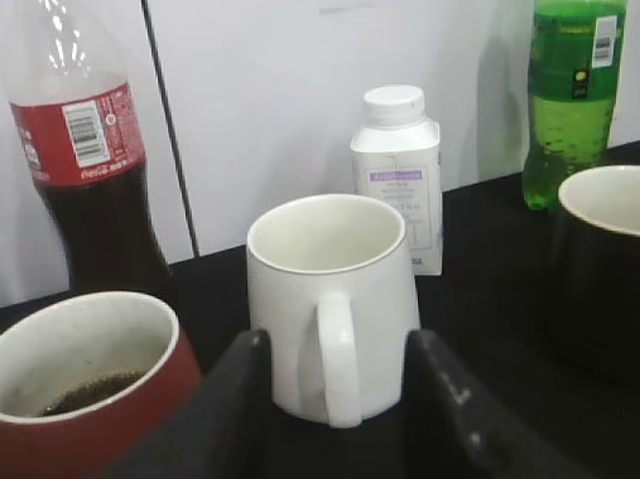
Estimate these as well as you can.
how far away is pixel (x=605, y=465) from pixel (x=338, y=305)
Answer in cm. 13.2
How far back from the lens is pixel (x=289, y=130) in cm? 46.6
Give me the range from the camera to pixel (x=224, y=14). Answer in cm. 41.5
